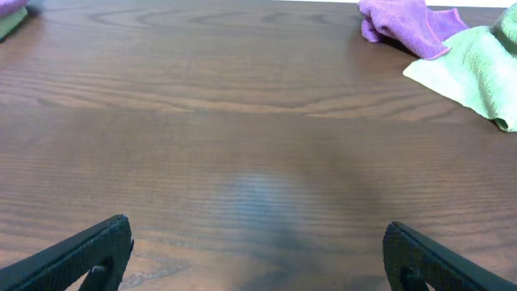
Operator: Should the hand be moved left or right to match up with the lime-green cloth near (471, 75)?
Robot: right
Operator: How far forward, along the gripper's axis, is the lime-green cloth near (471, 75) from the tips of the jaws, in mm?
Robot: 297
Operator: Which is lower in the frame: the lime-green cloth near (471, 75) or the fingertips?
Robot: the fingertips
